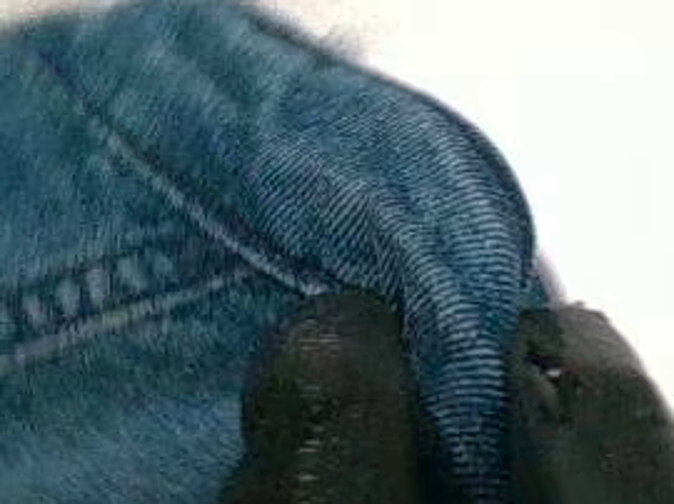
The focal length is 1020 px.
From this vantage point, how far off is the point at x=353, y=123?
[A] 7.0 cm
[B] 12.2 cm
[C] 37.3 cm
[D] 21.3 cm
B
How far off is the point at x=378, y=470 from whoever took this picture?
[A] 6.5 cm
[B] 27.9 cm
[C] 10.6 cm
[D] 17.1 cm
A
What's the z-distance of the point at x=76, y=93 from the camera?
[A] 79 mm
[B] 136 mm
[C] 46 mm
B
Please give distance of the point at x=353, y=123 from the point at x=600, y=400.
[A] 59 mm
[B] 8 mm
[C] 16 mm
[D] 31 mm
A
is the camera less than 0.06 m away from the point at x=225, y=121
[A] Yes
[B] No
B
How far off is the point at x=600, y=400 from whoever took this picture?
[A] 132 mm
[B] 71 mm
B
